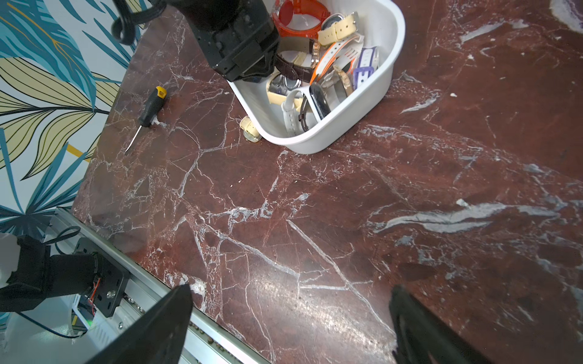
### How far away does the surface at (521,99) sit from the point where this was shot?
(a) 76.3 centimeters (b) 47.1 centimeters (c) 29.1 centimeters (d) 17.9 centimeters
d

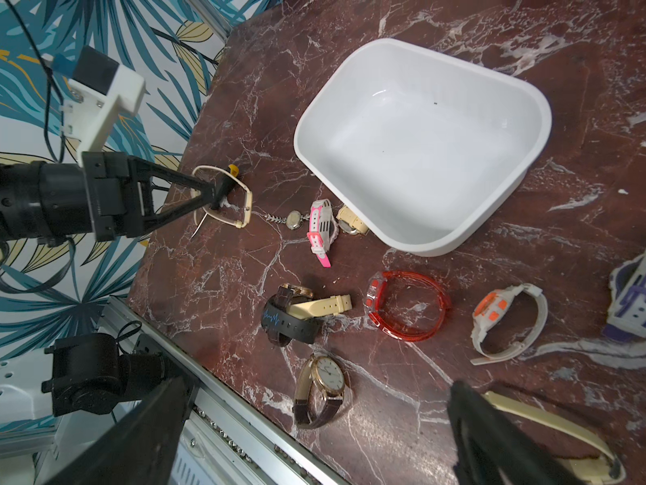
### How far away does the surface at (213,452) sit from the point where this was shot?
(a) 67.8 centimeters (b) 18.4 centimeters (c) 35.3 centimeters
c

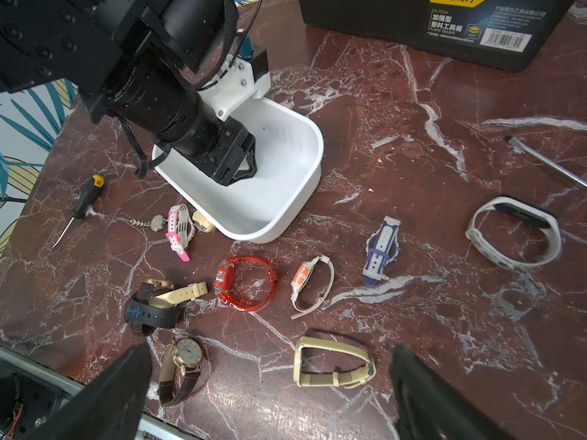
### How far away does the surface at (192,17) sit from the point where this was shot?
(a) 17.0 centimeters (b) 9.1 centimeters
a

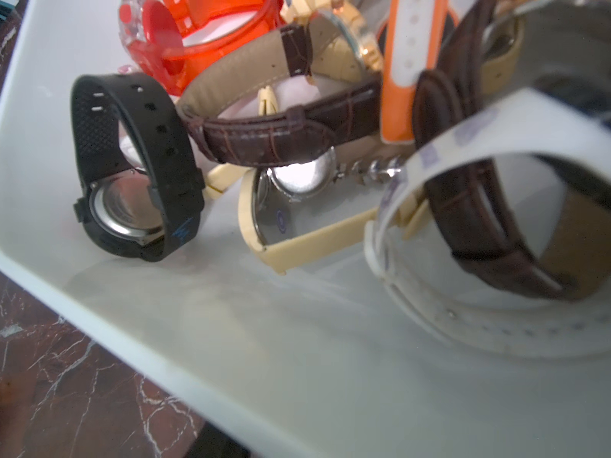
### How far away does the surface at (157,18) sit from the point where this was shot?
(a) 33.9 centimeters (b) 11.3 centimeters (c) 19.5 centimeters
b

